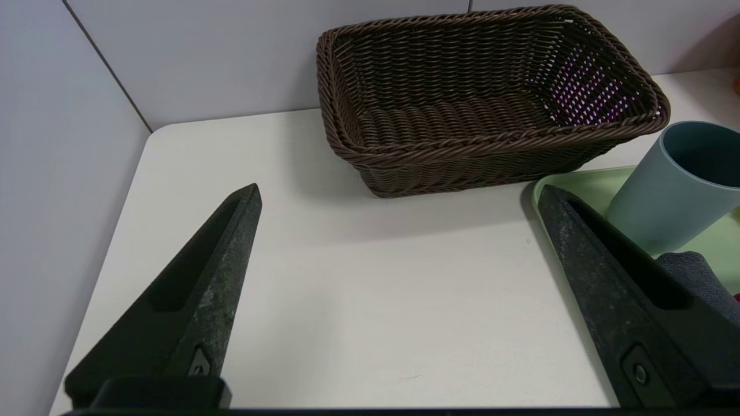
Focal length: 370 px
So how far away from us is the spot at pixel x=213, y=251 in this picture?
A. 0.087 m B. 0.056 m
A. 0.087 m
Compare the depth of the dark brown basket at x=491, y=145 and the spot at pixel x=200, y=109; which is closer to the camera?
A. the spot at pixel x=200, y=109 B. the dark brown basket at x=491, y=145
B. the dark brown basket at x=491, y=145
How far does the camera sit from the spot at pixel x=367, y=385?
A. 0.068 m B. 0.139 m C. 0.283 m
C. 0.283 m
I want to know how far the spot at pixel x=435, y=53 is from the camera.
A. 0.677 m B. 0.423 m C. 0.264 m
B. 0.423 m
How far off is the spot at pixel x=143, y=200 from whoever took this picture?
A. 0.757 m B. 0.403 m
B. 0.403 m
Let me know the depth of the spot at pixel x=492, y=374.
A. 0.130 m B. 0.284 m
B. 0.284 m
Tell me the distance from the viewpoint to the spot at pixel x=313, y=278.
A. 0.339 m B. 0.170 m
A. 0.339 m
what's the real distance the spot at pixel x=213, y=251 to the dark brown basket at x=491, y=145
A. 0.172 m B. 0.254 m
B. 0.254 m
